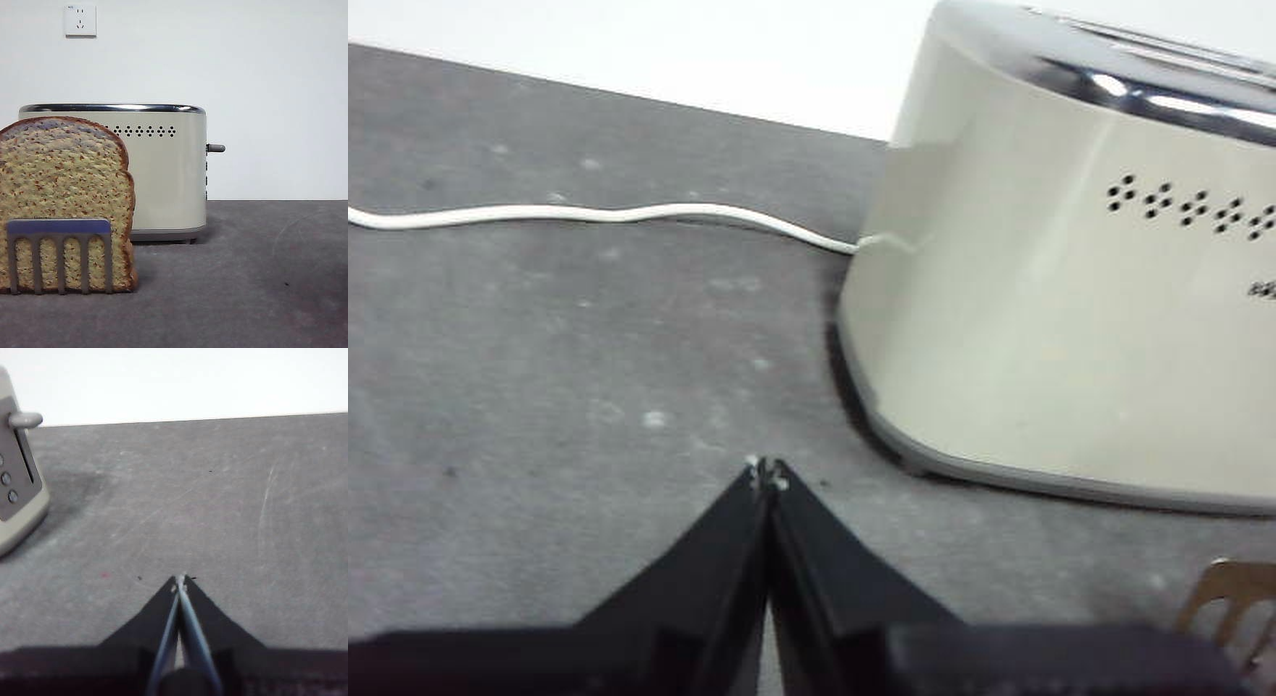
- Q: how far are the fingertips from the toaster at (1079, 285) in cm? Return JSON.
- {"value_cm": 17.2}
